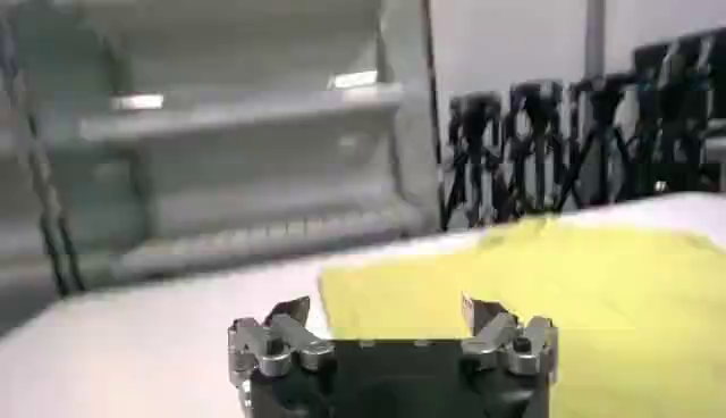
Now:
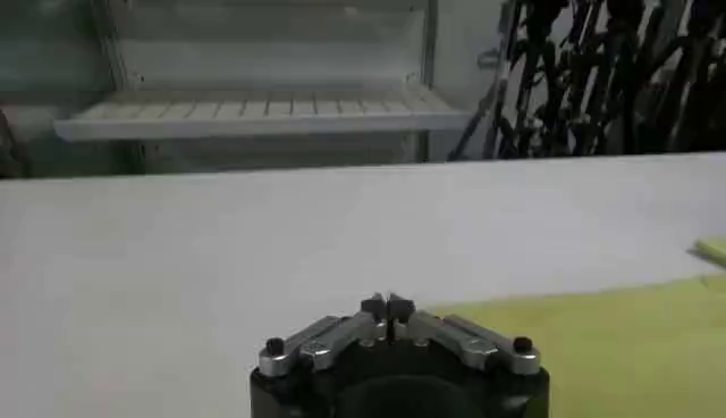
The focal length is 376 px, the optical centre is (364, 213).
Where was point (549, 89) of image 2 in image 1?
[492, 183]
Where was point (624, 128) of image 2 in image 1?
[576, 202]
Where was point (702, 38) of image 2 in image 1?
[611, 124]
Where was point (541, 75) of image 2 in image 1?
[486, 173]
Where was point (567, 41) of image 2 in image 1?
[494, 145]
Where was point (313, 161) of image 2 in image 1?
hidden
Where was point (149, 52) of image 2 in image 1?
[178, 202]
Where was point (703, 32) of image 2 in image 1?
[610, 120]
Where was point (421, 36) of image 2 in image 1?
[387, 158]
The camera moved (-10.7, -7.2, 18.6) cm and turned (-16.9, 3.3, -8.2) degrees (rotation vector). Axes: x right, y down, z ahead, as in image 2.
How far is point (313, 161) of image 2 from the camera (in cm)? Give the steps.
Match in image 1: hidden, so can't triangulate
Depth ≈ 124.8 cm
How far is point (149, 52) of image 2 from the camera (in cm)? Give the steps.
Match in image 1: (178, 202)
Lens distortion: small
With the camera's turn undone = (178, 202) rotated by (16.9, -3.3, 8.2) degrees = (149, 53)
Parallax in y = 53 - 52 = 1 px, too small to triangulate
Depth ≈ 104.1 cm
